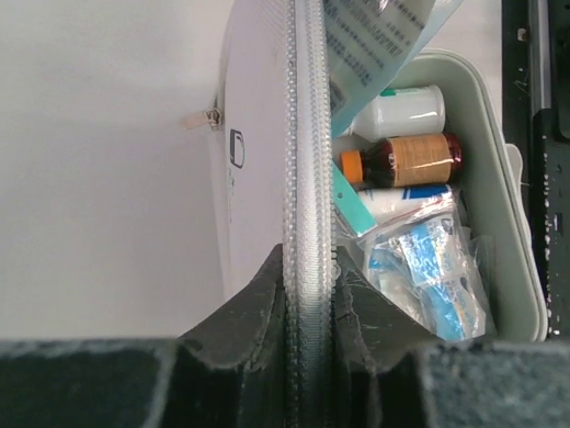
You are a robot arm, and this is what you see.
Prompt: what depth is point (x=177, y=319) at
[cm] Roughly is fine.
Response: 41cm

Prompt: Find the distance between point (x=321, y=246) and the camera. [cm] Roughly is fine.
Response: 11cm

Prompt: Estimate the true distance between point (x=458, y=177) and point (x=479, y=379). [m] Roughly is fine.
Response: 0.40m

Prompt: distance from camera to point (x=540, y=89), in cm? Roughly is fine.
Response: 45cm

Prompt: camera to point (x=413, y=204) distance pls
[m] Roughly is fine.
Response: 0.39m

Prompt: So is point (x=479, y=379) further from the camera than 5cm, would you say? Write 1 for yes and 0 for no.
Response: 0

